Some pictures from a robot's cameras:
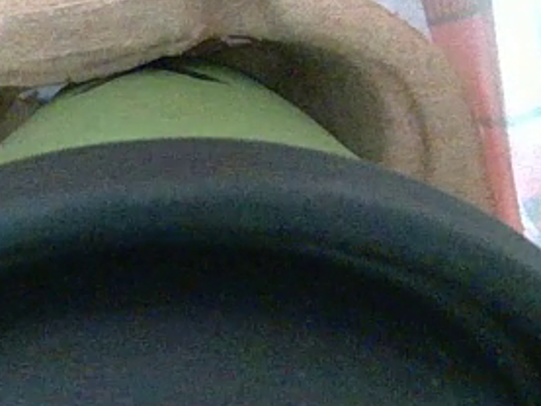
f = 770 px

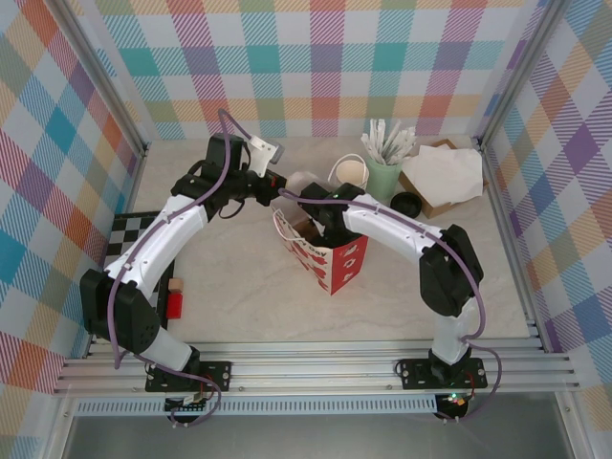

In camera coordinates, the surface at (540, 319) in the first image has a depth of 68mm.
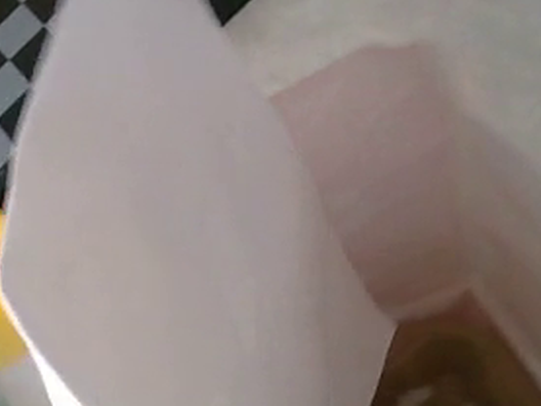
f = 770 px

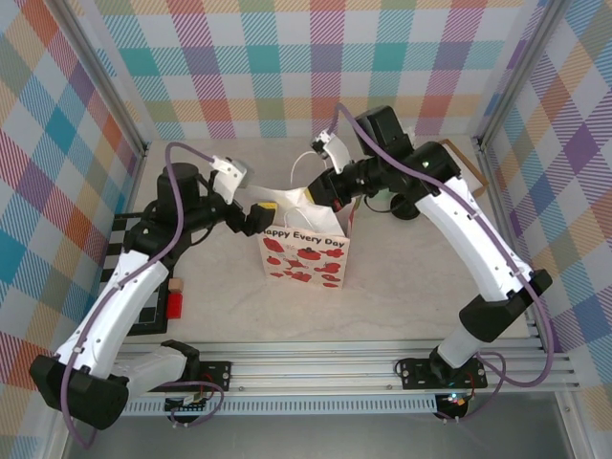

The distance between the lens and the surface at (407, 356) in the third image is 423mm.
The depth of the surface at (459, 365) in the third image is 422mm.
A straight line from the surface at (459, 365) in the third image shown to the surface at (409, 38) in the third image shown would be 232mm long.
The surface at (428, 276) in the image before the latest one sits 386mm from the camera.
